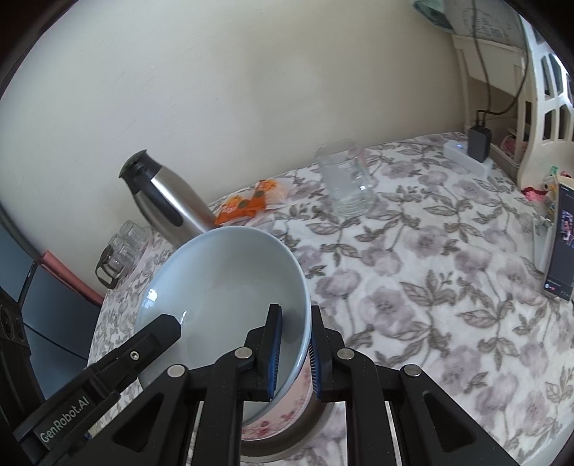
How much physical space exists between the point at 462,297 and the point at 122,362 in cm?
33.9

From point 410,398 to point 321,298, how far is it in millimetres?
259

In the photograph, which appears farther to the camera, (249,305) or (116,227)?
(116,227)

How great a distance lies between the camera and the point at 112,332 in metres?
0.48

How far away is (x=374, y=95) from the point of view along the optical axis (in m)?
0.40

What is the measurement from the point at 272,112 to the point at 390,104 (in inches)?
11.62

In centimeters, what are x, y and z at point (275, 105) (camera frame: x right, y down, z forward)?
(-3.7, -35.0, 44.0)

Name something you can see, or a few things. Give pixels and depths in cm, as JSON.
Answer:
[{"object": "blue bowl", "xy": [230, 283], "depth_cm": 14.2}, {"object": "stacked plates", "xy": [294, 405], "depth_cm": 19.8}]

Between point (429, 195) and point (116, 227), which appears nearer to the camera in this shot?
point (429, 195)

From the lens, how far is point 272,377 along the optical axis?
0.226 ft

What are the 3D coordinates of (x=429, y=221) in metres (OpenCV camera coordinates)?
(0.223, -0.050, 0.302)

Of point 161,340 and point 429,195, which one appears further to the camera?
point 429,195

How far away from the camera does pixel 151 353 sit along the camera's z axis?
0.10 meters

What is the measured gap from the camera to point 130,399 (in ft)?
1.03

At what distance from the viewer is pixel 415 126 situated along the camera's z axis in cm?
45.1

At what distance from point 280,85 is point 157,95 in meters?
0.32

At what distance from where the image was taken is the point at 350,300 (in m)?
0.29

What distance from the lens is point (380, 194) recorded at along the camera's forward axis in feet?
1.23
